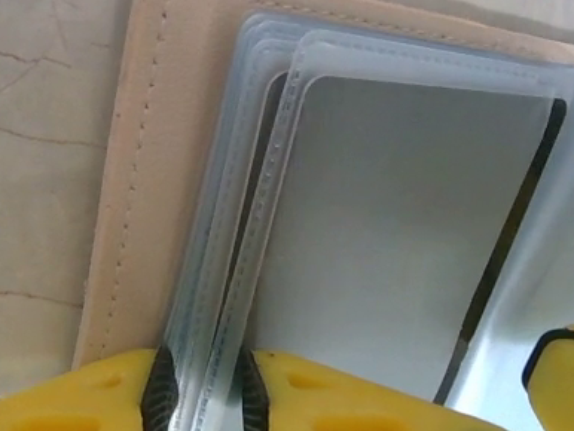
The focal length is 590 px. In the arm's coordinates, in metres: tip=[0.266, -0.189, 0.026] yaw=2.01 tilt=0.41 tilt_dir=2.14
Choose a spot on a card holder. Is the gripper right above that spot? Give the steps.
Card holder: pixel (128, 189)
Where the gripper would land: (189, 352)
Offset right in the image ≈ -0.007 m
Offset up in the image ≈ 0.031 m
Image right, in the arm's axes = (cos(yaw), sin(yaw)) = (cos(2.01), sin(2.01)) = (-0.425, 0.905)
Image up, in the arm's axes = (-sin(yaw), cos(yaw)) = (-0.905, -0.425)
Move = offset right * image right + offset up * image up = -0.007 * (-0.425, 0.905) + 0.031 * (-0.905, -0.425) = (-0.025, -0.020) m
Target = tip + move = (0.266, -0.189) + (-0.025, -0.020) = (0.241, -0.209) m
Distance to move = sqrt((-0.025)^2 + (-0.020)^2) = 0.032 m
Lined up (within 0.02 m)? 0.032 >= 0.02, so no
